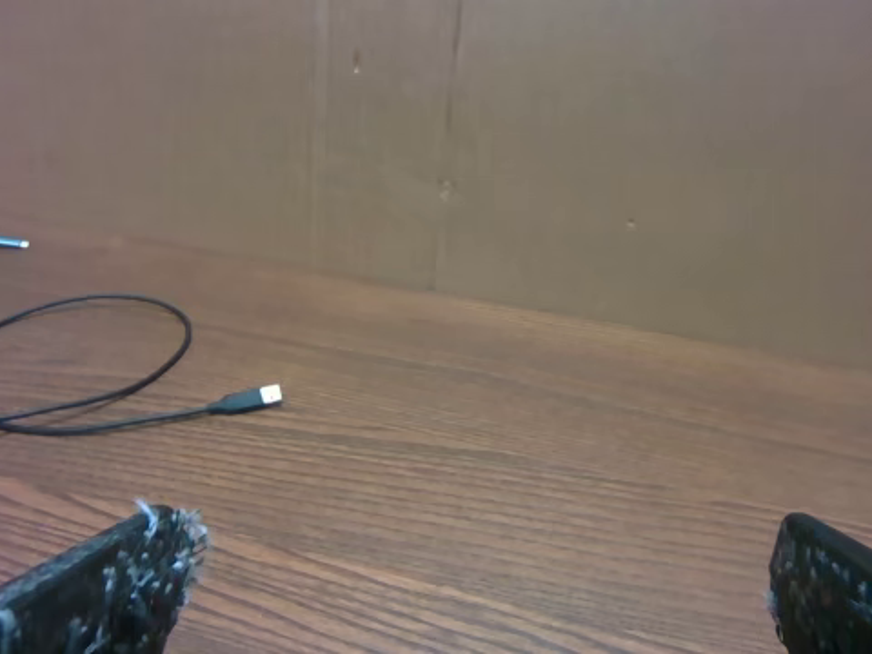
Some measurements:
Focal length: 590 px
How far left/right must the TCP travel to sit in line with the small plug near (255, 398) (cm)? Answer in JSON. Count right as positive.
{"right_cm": -17.1}

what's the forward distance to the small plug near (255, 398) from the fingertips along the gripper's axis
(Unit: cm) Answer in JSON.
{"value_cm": 29.1}

